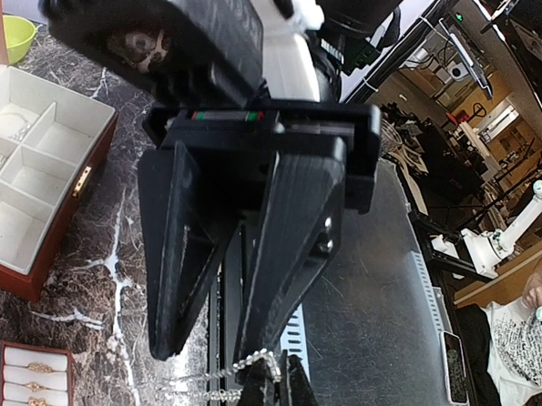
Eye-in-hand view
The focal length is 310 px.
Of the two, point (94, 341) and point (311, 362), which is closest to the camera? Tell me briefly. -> The closer one is point (94, 341).
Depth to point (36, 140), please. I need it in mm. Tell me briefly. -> That's 296 mm.
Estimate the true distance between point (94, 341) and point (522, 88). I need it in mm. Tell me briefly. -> Estimated: 5324 mm.
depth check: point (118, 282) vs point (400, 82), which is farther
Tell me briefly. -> Point (400, 82) lies farther out.
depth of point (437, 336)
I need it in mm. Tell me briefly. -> Approximately 512 mm.
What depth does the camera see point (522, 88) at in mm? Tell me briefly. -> 3378 mm.
